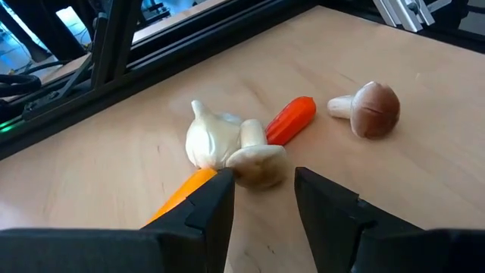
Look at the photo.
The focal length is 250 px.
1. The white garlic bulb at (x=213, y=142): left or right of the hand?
left
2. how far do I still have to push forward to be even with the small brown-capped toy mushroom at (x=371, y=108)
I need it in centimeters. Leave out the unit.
1.4
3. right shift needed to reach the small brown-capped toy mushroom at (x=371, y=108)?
yes
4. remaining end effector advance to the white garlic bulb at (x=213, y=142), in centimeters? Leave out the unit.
2.0
